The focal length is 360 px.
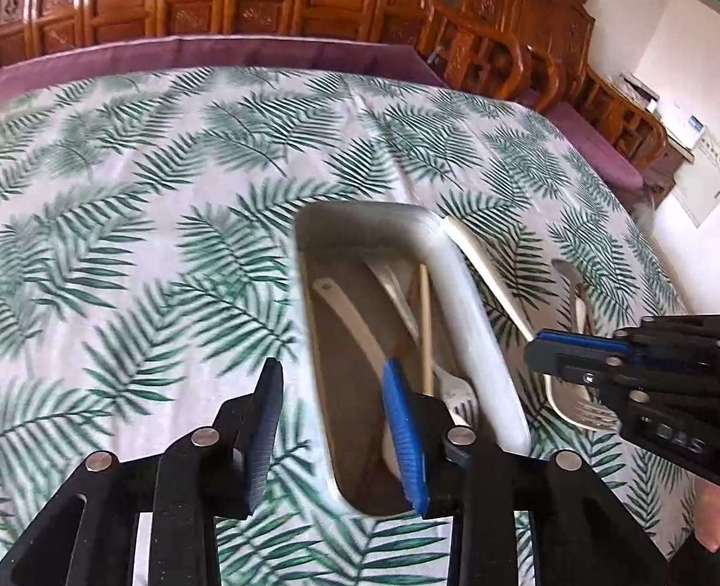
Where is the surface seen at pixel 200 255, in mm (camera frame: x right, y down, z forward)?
(-126, -29, 267)

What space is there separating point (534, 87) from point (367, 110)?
65.1 centimetres

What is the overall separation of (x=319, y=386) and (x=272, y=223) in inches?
6.79

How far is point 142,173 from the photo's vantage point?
30.2 cm

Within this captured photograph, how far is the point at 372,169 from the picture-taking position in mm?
385

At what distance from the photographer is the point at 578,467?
71 mm

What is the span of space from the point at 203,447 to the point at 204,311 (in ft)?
0.61

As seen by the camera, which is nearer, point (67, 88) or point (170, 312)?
point (170, 312)

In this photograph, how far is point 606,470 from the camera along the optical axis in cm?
24.4

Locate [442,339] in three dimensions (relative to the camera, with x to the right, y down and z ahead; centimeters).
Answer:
(6.5, 3.7, 28.0)

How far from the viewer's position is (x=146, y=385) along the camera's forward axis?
0.20 metres

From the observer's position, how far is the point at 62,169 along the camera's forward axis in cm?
27.8

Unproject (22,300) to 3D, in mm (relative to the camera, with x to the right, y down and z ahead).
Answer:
(-268, 10, 197)

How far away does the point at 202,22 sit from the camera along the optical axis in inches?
32.37

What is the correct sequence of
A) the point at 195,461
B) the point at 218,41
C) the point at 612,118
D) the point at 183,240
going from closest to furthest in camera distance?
the point at 195,461 < the point at 183,240 < the point at 218,41 < the point at 612,118

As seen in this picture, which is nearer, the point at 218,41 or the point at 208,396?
the point at 208,396

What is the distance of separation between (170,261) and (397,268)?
18.5 centimetres

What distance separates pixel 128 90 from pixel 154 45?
58.4cm

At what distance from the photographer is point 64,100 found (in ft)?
1.15

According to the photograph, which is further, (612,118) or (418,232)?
(612,118)

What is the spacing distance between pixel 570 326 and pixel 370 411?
23.5 cm

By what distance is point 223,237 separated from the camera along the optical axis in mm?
283

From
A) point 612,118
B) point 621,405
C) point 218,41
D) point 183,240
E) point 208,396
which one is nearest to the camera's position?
point 621,405
